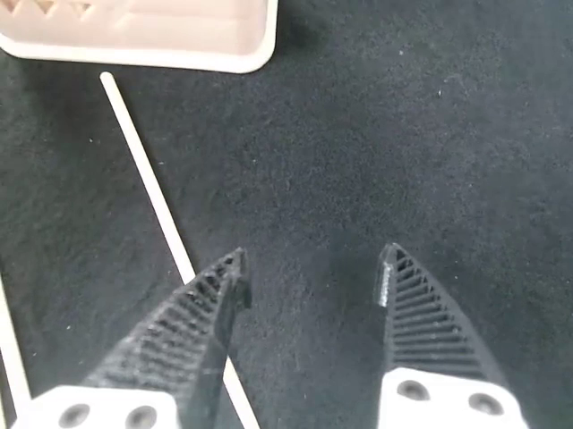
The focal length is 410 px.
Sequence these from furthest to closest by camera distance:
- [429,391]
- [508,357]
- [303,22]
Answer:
[303,22] > [508,357] > [429,391]

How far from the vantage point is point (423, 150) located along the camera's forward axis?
0.201 meters

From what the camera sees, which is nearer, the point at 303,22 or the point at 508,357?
the point at 508,357

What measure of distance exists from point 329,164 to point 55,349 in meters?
0.147

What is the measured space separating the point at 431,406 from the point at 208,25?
6.90 inches

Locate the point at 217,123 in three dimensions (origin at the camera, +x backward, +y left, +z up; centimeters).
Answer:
(-20.3, 3.2, 4.2)

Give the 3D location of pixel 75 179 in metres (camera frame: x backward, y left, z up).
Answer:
(-0.194, 0.098, 0.014)

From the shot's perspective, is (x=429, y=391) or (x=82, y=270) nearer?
(x=429, y=391)

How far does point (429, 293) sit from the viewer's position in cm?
10.8

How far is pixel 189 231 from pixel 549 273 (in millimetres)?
166

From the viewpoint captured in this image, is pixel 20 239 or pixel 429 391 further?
pixel 20 239

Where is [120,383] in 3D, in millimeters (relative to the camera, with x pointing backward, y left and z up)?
(-81, 32, -35)

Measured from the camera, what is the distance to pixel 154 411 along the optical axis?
0.074 metres

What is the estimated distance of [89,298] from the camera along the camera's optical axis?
0.589 ft

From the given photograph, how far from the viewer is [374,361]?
17.5 centimetres

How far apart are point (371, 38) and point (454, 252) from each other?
119 mm

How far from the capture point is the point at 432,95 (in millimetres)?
209

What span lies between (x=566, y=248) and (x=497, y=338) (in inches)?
2.18

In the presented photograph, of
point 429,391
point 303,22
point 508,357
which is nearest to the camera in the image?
point 429,391

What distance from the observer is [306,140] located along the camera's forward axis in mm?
201

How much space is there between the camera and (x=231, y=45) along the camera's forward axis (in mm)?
200

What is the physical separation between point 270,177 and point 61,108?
0.110 m

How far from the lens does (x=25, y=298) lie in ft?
0.588
